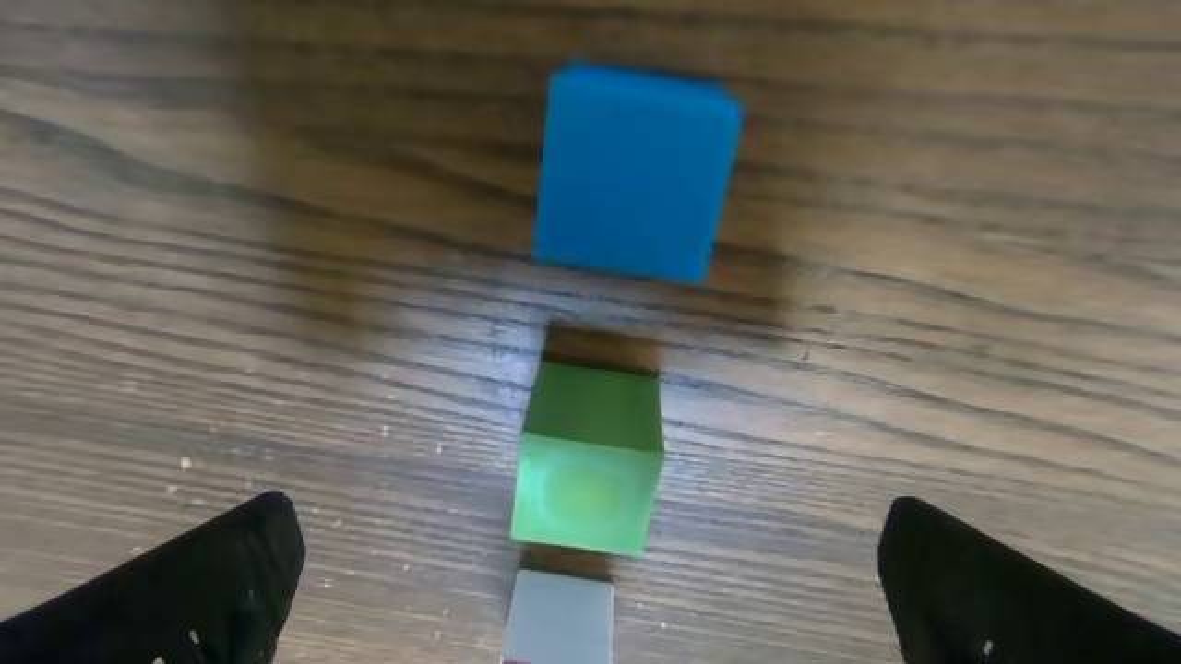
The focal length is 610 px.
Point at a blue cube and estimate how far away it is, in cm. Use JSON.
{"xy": [641, 128], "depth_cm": 8.2}
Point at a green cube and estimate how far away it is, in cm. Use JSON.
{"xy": [593, 436], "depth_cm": 10.8}
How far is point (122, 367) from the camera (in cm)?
13.6
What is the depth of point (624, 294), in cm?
12.2
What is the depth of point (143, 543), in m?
0.16
